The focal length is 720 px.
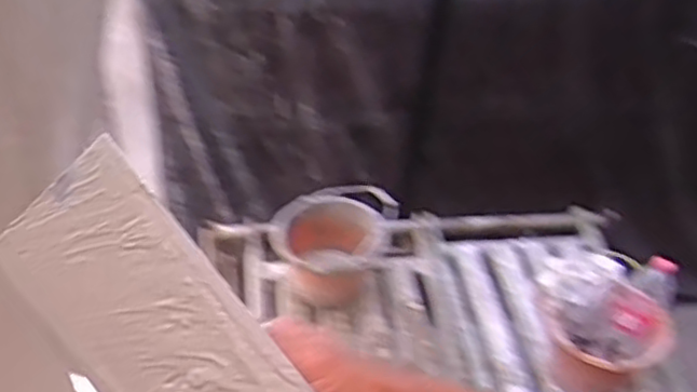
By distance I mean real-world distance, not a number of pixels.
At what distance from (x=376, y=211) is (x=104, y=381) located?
5.095ft

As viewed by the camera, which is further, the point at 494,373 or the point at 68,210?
the point at 494,373

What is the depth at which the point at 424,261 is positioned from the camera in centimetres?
208.6

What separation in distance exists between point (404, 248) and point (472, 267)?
20.7 centimetres

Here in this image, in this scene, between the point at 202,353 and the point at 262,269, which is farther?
the point at 262,269

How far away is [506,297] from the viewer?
6.669ft

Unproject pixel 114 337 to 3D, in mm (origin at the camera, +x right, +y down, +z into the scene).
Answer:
(-123, 75, 365)

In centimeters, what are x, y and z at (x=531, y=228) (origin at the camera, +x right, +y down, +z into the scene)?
(53.6, 10.6, 219.3)

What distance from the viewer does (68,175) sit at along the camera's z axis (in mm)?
362

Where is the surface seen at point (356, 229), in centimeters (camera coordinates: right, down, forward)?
(1.9, 9.6, 194.2)

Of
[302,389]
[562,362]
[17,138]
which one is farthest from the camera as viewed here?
[562,362]

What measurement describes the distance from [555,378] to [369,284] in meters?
0.542

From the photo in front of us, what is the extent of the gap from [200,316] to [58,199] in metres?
0.095

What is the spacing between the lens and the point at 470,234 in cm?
218.5

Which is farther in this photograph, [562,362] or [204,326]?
[562,362]

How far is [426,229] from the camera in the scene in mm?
2166

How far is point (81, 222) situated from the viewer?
36.2 cm

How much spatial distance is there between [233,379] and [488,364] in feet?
5.035

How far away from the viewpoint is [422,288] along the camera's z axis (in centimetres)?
197.9

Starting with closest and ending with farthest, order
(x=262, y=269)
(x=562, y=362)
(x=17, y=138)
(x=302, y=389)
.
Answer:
(x=302, y=389), (x=17, y=138), (x=562, y=362), (x=262, y=269)

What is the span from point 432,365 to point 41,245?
147.3 cm

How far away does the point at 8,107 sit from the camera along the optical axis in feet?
2.539

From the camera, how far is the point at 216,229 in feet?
6.935
